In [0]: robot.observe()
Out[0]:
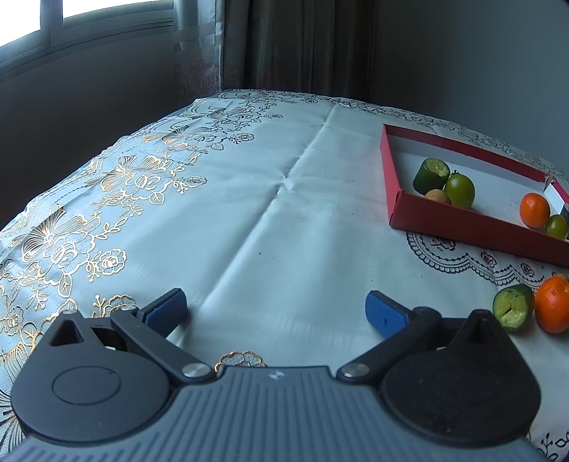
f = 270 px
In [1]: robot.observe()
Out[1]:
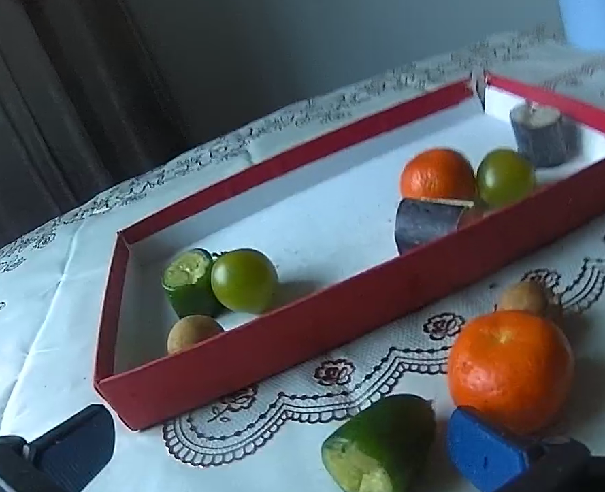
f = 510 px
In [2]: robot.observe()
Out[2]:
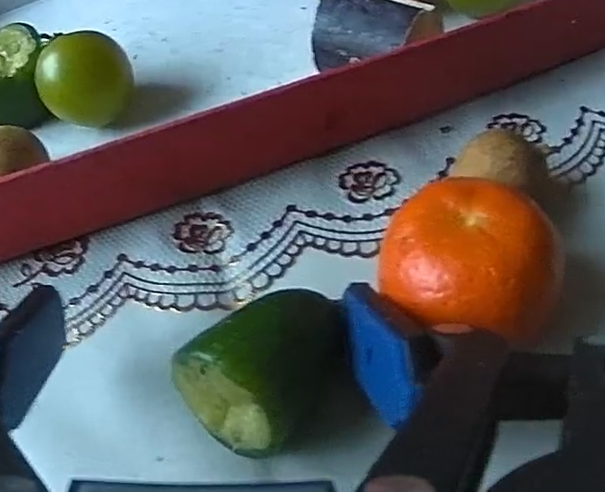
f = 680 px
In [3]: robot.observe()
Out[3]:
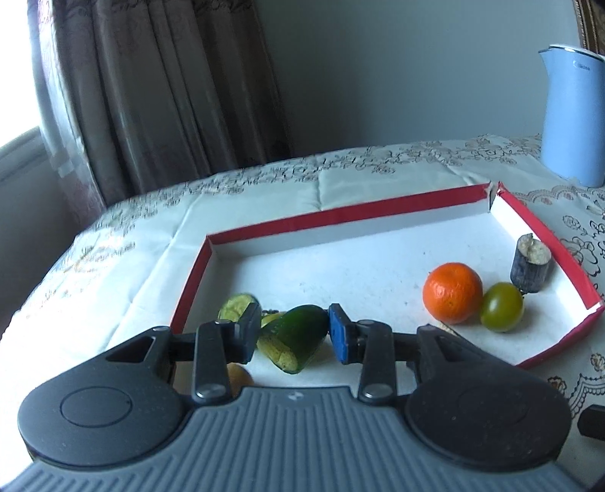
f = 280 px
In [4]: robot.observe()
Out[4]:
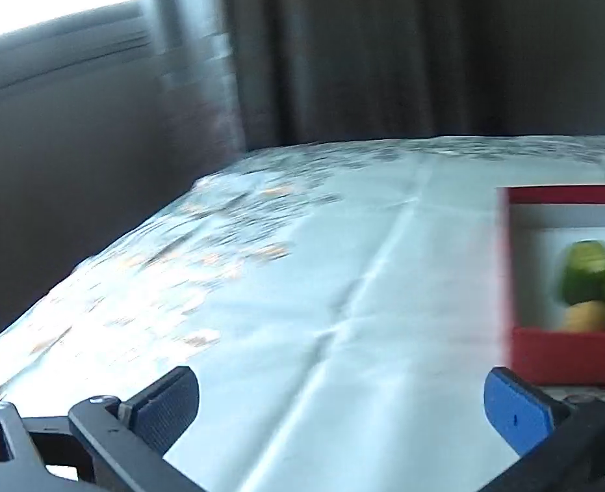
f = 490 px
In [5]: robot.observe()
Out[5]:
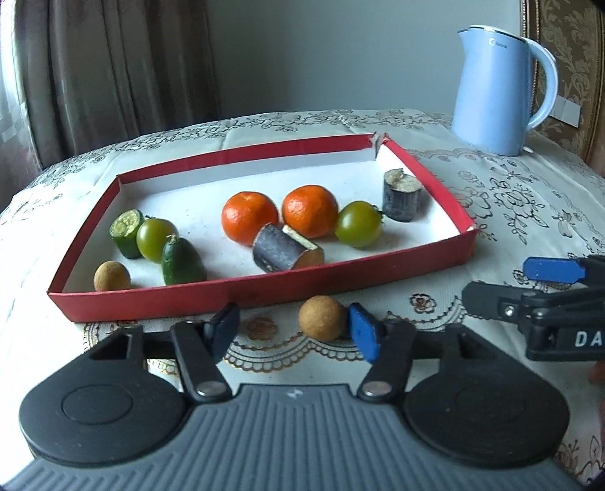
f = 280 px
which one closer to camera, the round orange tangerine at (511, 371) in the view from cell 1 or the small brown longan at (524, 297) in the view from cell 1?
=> The round orange tangerine, it seems.
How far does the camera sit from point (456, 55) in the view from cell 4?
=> Roughly 110.5 centimeters from the viewpoint.
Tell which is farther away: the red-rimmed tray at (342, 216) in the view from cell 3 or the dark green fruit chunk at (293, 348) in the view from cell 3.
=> My answer is the red-rimmed tray.
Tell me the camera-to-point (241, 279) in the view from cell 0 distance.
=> Point (241, 279) in the view from cell 0 sits about 16.7 centimeters away.
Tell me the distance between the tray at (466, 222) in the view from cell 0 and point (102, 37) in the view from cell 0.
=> 84.6 centimeters or so.
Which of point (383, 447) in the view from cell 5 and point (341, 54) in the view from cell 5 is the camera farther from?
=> Point (341, 54) in the view from cell 5 is further.
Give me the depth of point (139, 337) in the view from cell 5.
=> Estimated at 8.3 centimeters.
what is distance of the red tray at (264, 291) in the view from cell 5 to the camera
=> The red tray at (264, 291) in the view from cell 5 sits about 16.1 centimeters away.
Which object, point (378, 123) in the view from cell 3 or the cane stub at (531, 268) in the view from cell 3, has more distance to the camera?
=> That would be point (378, 123) in the view from cell 3.
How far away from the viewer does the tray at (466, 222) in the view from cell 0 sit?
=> The depth is 18.5 centimeters.
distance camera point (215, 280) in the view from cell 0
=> The camera is 16.4 centimeters from point (215, 280) in the view from cell 0.
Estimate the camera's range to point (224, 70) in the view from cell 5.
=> Approximately 104.2 centimeters.
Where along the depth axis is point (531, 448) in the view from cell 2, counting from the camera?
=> That's 13.8 centimeters.
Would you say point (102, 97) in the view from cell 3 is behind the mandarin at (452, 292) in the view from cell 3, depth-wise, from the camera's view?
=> yes
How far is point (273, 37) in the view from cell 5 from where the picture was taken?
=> About 90.5 centimeters from the camera.
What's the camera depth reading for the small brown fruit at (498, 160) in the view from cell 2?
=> 17.3 centimeters, roughly.
